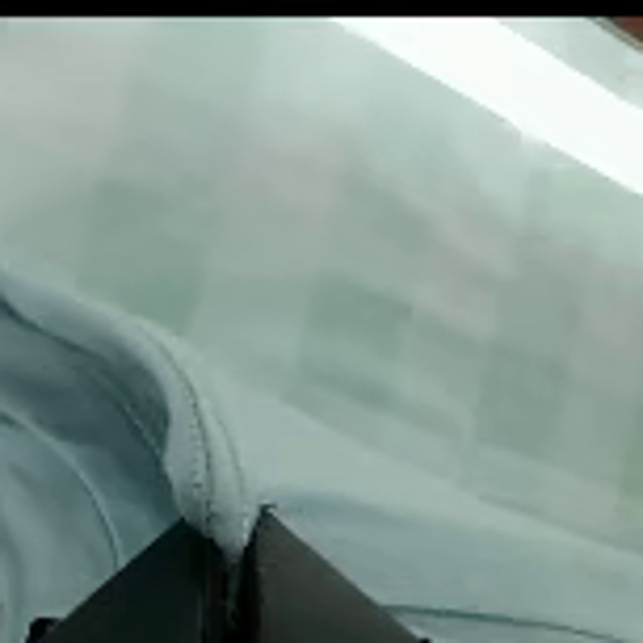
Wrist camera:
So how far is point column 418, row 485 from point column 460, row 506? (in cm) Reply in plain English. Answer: Taking depth into account, point column 418, row 485 and point column 460, row 506 are 1.9 cm apart.
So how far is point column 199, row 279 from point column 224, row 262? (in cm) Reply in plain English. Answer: Taking depth into account, point column 199, row 279 and point column 224, row 262 are 1.0 cm apart.
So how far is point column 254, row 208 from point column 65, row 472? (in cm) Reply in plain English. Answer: Taking depth into account, point column 254, row 208 and point column 65, row 472 are 10.5 cm apart.
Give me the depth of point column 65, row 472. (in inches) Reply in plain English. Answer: Measured from the camera, point column 65, row 472 is 9.9 in away.
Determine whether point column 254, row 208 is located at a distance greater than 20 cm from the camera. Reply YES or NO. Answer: YES.
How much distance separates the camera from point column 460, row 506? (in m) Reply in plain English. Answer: The z-distance from the camera to point column 460, row 506 is 0.342 m.
